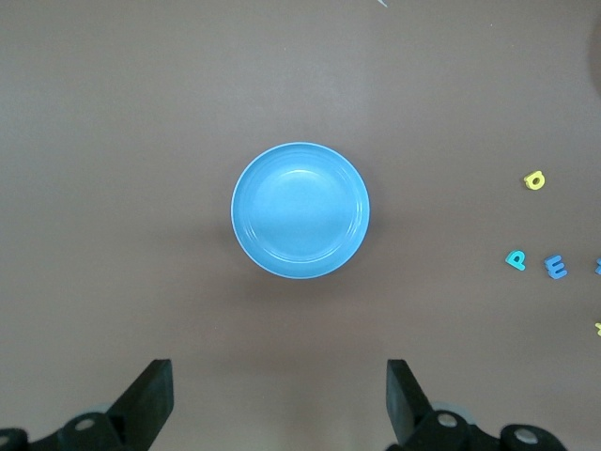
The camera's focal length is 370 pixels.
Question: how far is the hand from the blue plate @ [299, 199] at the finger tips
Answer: 15.1 in

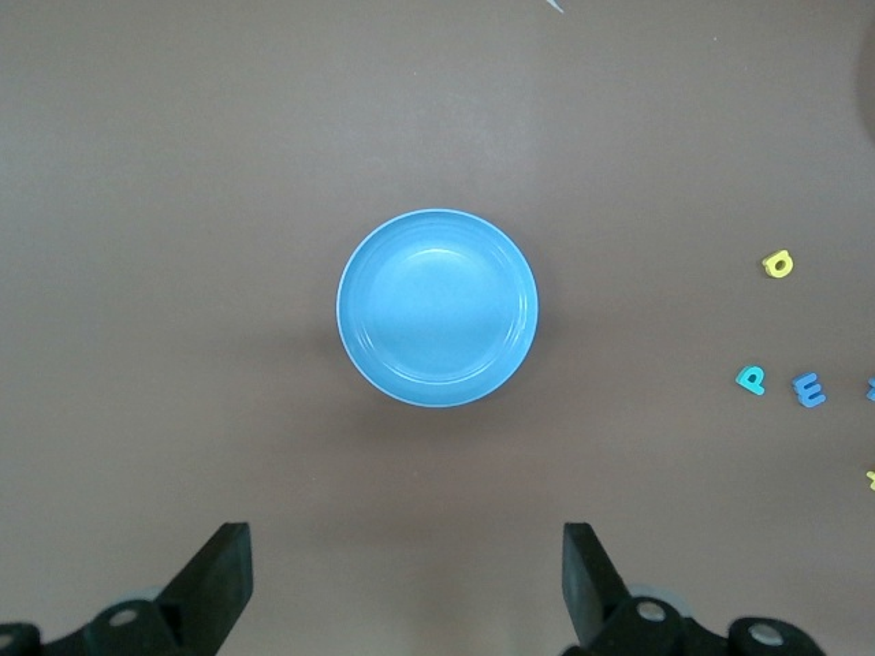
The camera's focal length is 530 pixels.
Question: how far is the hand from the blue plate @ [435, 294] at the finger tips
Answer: 15.1 in

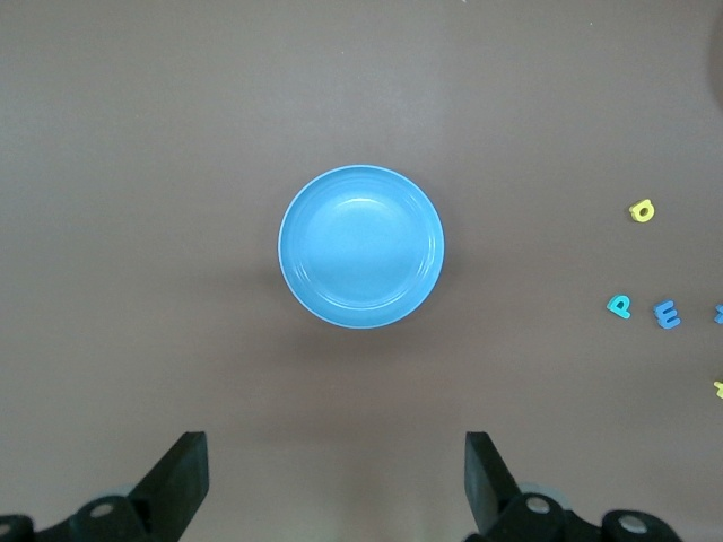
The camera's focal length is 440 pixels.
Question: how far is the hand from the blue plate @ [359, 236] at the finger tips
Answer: 15.3 in

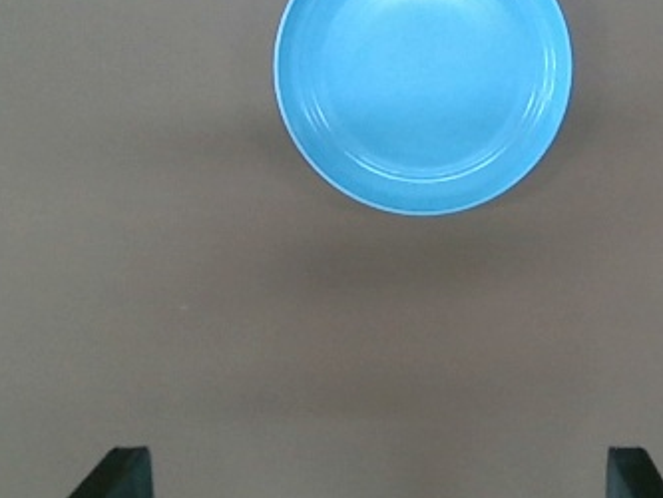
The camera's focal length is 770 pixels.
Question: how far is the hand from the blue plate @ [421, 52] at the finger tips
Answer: 15.3 in

